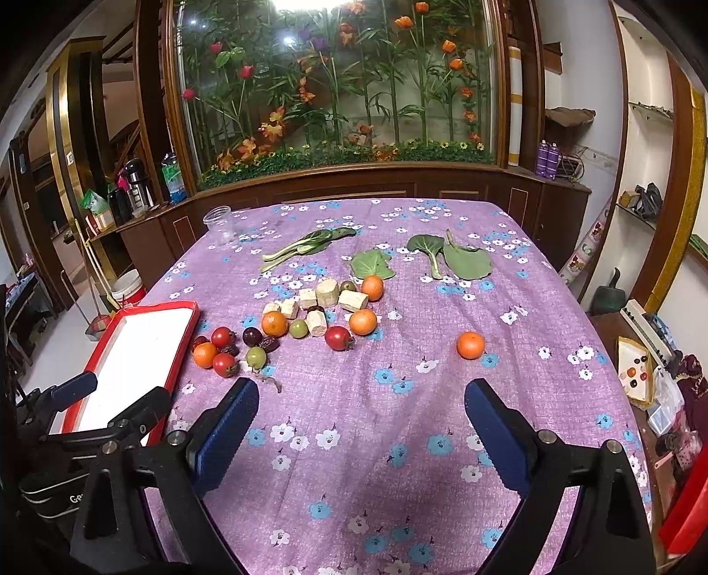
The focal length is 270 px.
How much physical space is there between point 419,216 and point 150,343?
2.128ft

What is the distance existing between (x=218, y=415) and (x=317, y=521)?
0.594 ft

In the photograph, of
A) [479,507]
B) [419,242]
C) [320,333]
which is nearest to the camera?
[479,507]

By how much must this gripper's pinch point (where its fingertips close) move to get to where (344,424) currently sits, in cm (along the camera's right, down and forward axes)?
(-1.8, 8.6, 12.9)

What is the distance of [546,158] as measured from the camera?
1083 mm

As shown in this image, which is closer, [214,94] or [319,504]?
[319,504]

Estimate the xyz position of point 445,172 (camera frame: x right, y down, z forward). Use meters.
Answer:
(0.448, -0.703, 1.283)

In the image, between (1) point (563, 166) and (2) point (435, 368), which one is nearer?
(2) point (435, 368)

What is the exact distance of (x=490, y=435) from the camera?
8.4cm

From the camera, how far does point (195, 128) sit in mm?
1121

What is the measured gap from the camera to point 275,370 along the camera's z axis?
1.045 feet

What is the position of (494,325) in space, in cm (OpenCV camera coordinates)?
(18.4, 2.9, 34.3)

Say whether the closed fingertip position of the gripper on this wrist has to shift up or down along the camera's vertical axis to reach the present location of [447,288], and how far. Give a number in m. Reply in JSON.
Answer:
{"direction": "up", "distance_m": 0.062}

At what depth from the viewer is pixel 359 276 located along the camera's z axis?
0.452 meters

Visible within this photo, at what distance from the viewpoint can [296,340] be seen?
356 millimetres

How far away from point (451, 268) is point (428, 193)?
1074 mm

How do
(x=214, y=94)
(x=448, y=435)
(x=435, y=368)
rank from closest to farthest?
1. (x=448, y=435)
2. (x=435, y=368)
3. (x=214, y=94)

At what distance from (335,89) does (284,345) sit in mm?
1356

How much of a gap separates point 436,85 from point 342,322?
1436 mm

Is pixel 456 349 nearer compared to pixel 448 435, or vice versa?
pixel 448 435

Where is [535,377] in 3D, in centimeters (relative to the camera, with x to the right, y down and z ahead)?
(21.3, 8.9, 27.6)

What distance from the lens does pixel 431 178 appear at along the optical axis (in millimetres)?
1305

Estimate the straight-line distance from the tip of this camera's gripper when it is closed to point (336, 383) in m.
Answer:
0.183

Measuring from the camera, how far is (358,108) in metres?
1.153

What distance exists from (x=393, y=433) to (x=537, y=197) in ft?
4.988

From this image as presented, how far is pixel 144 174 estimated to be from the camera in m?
1.268

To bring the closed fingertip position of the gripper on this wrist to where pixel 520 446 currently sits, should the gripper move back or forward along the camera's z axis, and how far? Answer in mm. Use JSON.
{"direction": "back", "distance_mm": 66}
